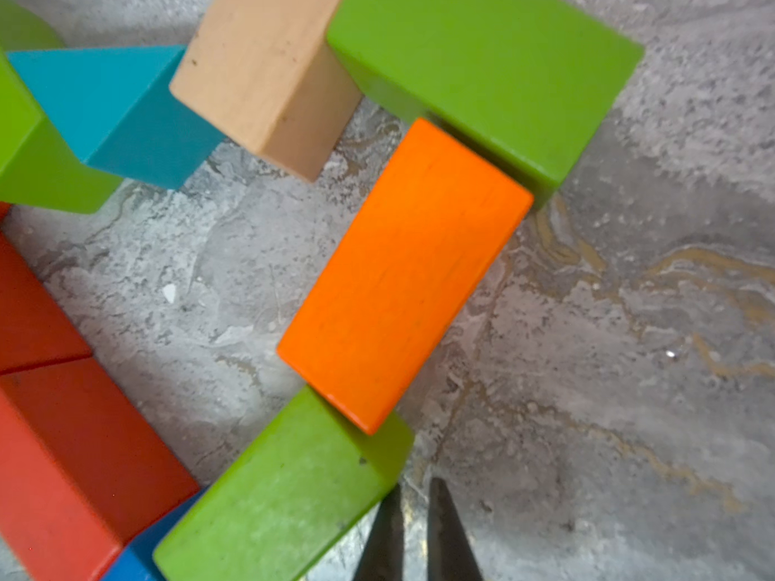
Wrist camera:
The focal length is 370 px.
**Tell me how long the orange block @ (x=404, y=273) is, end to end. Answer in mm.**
60

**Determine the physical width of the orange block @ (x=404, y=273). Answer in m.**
0.030

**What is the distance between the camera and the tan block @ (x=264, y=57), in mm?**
87

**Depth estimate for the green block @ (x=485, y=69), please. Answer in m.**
0.077

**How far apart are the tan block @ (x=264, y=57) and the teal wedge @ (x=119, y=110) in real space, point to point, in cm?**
4.2

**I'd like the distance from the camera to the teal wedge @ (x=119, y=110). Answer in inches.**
3.7

